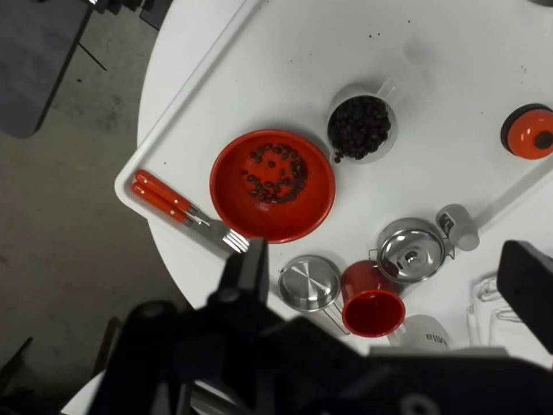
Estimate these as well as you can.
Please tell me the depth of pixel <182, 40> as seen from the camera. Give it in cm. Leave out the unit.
53.1
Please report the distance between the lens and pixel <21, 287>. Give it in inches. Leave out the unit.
66.4
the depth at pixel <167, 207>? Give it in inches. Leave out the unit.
25.2
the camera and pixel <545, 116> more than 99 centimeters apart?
No.
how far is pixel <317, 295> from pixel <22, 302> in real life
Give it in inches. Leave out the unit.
59.0
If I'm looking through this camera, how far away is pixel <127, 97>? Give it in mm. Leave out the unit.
1322
